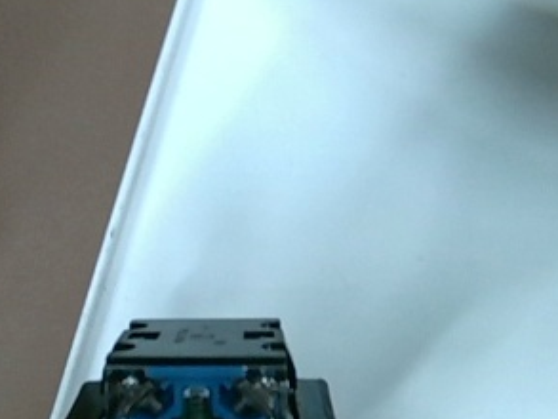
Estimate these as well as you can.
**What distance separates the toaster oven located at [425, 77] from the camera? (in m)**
not found

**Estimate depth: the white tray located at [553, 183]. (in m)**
0.310m

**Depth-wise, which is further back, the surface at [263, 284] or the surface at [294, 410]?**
the surface at [263, 284]

